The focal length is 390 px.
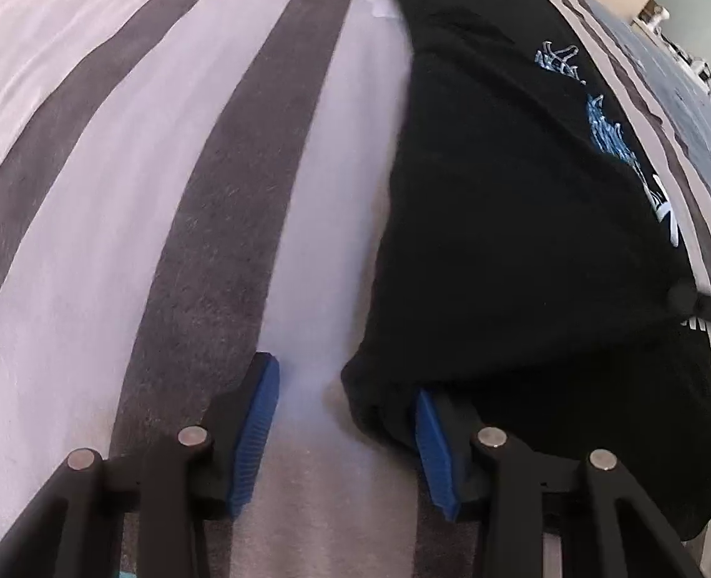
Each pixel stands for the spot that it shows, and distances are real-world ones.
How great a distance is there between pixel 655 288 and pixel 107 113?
259mm

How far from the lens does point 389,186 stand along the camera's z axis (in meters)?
0.139

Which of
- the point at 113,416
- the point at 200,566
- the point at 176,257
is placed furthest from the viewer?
the point at 176,257

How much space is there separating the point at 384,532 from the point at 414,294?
71mm

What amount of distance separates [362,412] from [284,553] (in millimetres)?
45

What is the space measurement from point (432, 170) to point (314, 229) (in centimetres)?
5.1

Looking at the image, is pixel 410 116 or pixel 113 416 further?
pixel 410 116

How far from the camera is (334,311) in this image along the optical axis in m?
0.114

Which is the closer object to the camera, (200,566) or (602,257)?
(200,566)

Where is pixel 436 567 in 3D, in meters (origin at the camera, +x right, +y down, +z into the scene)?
(0.024, 0.082, 0.091)

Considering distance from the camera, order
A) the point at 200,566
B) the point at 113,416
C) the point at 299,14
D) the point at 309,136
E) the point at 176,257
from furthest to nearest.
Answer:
the point at 299,14
the point at 309,136
the point at 176,257
the point at 113,416
the point at 200,566

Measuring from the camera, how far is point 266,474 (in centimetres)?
9.1

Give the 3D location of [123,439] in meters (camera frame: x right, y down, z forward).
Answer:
(-0.059, 0.040, 0.082)

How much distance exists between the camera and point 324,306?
0.372 feet

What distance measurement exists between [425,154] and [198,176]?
84 mm

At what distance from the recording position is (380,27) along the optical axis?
0.191 m

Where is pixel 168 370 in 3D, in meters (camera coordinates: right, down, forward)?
(-0.049, 0.022, 0.093)

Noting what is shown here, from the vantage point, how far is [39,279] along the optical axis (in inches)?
3.49

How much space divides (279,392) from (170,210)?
6.5cm

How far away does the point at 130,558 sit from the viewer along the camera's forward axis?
70 mm

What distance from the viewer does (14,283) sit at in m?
0.085

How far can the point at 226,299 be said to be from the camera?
0.106m

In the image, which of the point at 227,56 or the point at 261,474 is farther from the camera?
the point at 227,56
